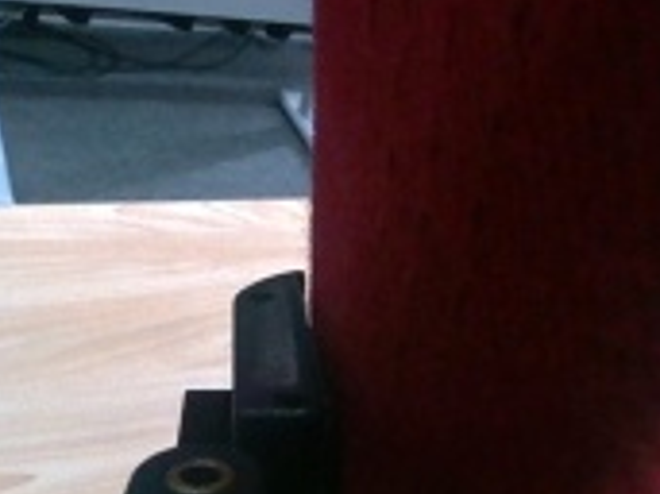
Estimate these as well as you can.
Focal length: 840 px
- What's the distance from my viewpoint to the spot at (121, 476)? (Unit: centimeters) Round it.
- 34 cm
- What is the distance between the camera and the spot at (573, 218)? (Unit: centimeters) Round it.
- 5 cm
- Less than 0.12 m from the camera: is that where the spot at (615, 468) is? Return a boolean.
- true
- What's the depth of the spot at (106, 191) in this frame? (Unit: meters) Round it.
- 1.55 m
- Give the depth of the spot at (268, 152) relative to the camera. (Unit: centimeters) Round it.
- 185 cm
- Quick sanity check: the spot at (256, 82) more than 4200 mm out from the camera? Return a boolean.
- false
